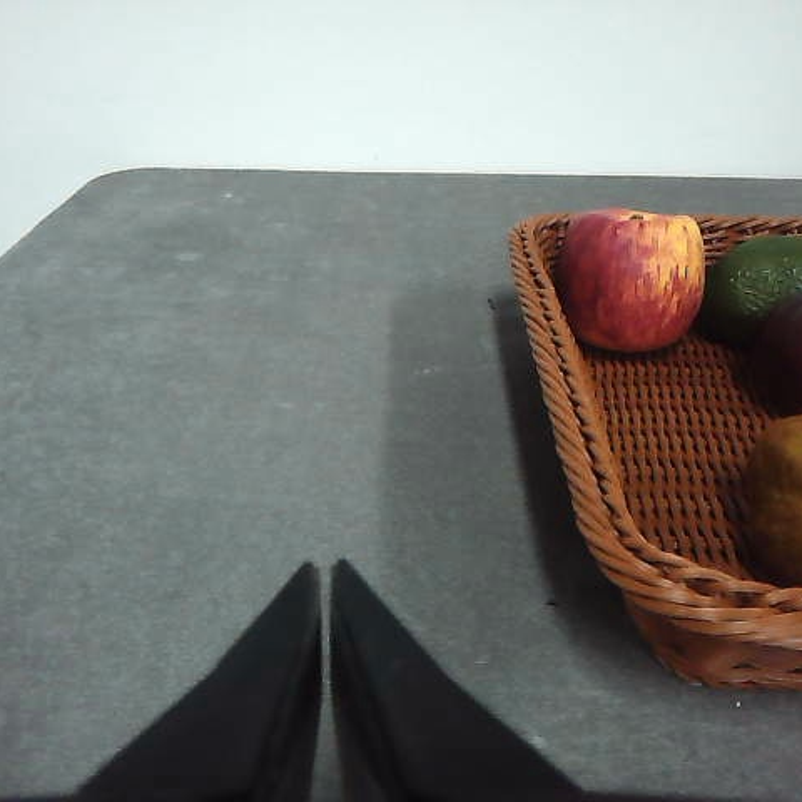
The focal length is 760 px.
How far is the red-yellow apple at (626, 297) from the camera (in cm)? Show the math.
Physical size ≈ 6.7 cm
Endpoints: (621, 349), (637, 211)
Size in pixels = √((637 - 621)² + (349 - 211)²) = 139 px
Distance = focal length · physical size / size in pixels = 760 · 6.7 / 139 = 36.6 cm
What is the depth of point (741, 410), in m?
0.350
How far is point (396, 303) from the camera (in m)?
0.468
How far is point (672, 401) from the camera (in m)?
0.357
